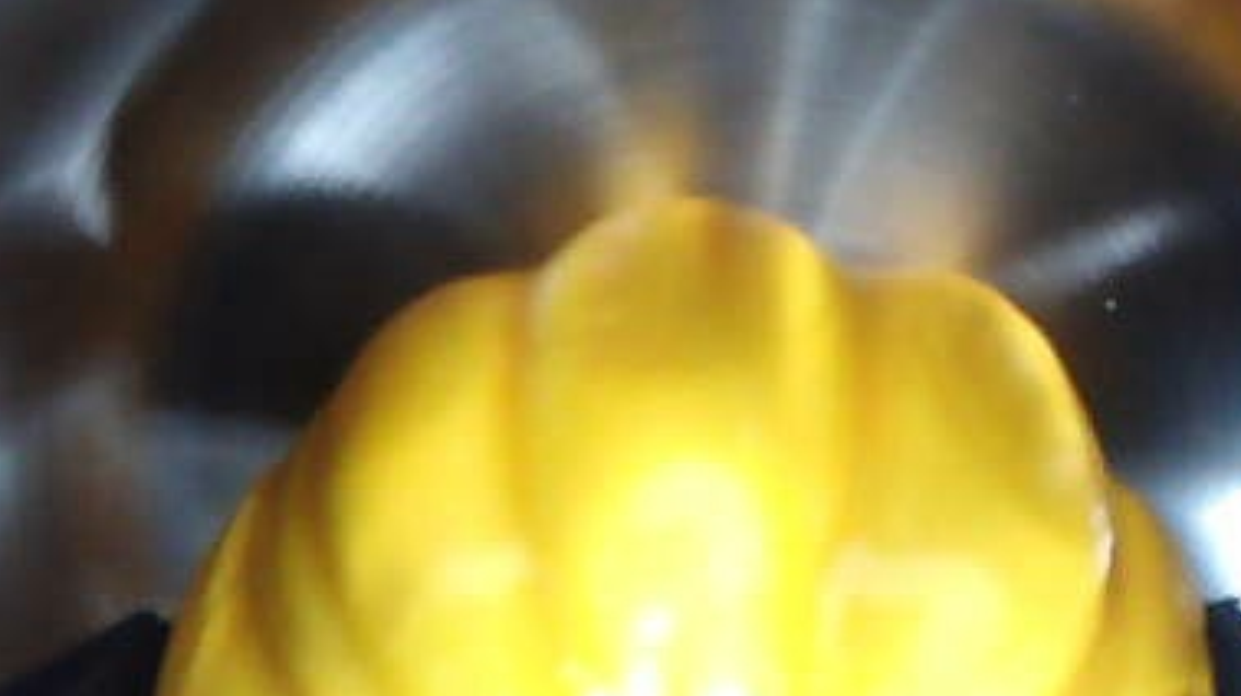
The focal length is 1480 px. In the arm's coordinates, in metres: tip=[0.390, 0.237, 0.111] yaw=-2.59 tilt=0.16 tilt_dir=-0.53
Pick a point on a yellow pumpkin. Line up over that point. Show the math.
Yellow pumpkin: at (691, 507)
Where the gripper would land: (694, 656)
Offset right in the picture ≈ 0.001 m
Offset up in the picture ≈ 0.025 m
Picture right, in the arm's axes = (cos(yaw), sin(yaw)) = (cos(-2.59), sin(-2.59)) = (-0.852, -0.524)
Picture up, in the arm's axes = (-sin(yaw), cos(yaw)) = (0.524, -0.852)
Move = offset right × picture right + offset up × picture up = 0.001 × (-0.852, -0.524) + 0.025 × (0.524, -0.852) = (0.012, -0.022) m
New position = tip + move = (0.390, 0.237) + (0.012, -0.022) = (0.402, 0.215) m
Length of the move = √(0.012² + (-0.022)²) = 0.025 m
Lined up before the move (within 0.02 m)? 0.025 ≥ 0.02, so no
